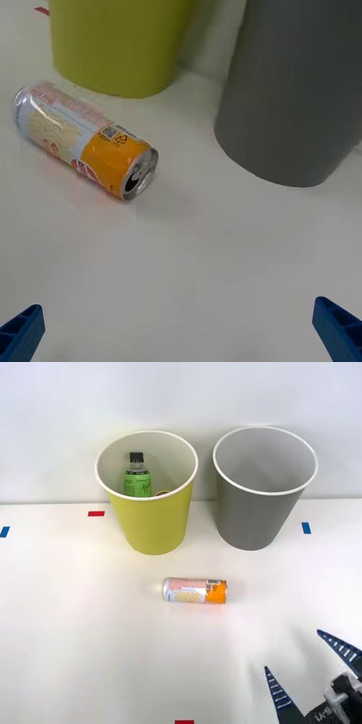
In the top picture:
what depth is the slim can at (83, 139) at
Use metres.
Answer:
0.302
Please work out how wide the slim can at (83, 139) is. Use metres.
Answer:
0.054
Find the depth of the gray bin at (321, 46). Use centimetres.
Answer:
30.0
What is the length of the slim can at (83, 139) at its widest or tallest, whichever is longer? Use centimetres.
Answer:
13.9
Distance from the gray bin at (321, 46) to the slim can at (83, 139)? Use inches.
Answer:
8.3
